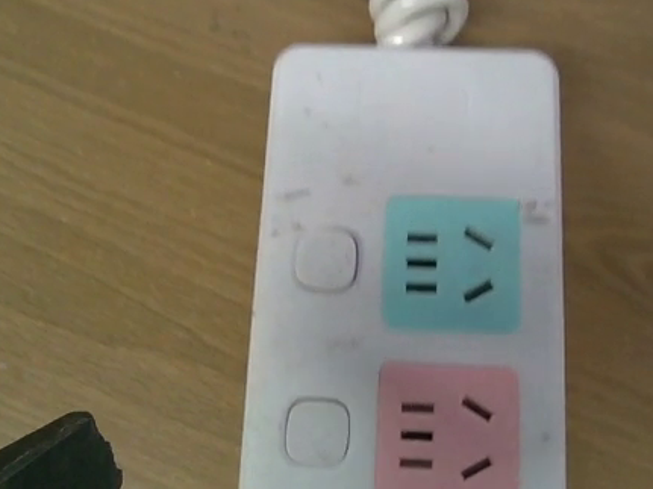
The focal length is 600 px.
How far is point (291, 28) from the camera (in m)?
0.197
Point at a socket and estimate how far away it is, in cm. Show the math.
Location: (449, 420)
Opposite edges: (378, 436), (519, 440)
Size in the image = √((519 − 378)² + (440 − 436)²) = 141 px
Real size ≈ 3.3 cm
Distance = focal length × real size / size in the image = 600 × 3.3 / 141 = 14.0 cm
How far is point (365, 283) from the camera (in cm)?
14.7
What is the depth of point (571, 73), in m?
0.192
